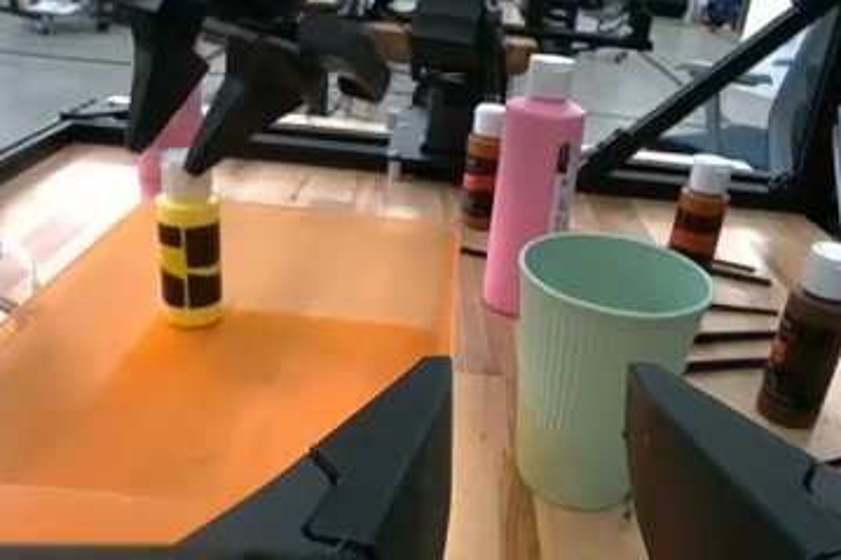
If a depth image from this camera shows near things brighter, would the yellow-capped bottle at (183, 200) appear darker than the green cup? Yes
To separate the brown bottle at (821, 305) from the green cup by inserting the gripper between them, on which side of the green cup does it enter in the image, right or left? Right
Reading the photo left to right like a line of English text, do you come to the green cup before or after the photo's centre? After
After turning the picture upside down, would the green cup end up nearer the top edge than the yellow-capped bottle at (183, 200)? Yes
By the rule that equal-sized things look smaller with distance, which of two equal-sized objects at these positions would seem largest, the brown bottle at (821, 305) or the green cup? The green cup
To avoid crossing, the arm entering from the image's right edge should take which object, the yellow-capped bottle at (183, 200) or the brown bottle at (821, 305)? The brown bottle
